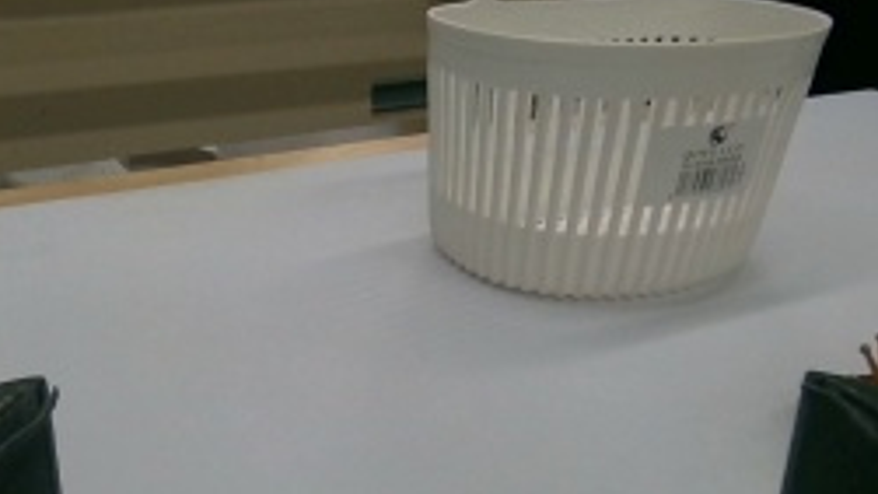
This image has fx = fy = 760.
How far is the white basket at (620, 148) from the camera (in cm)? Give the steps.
Physical size ≈ 14.2 cm
Opposite edges: (428, 119), (795, 119)
Size in pixels = 795 - 428 = 367 px
Distance = focal length · physical size / size in pixels = 760 · 14.2 / 367 = 29.4 cm
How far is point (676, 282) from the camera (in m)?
0.313
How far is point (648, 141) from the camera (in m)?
0.272
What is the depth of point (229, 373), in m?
0.272
